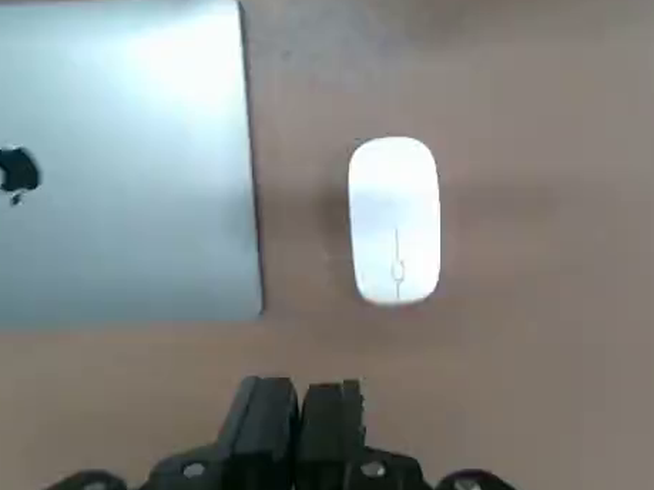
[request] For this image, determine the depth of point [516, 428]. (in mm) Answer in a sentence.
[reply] As far as I can tell, point [516, 428] is 411 mm from the camera.
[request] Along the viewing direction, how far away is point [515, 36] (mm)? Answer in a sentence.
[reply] The distance between the camera and point [515, 36] comes out to 347 mm.
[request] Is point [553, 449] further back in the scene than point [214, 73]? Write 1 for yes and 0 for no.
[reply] 1
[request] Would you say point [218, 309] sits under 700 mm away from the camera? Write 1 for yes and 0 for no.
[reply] 1
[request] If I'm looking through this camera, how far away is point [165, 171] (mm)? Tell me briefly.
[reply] The distance between the lens and point [165, 171] is 361 mm.
